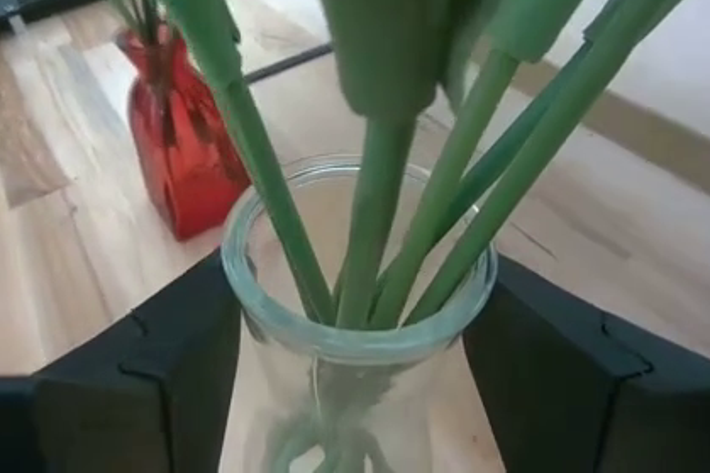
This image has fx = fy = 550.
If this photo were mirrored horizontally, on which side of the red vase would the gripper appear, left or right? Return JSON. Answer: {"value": "left"}
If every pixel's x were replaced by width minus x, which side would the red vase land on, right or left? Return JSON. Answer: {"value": "right"}
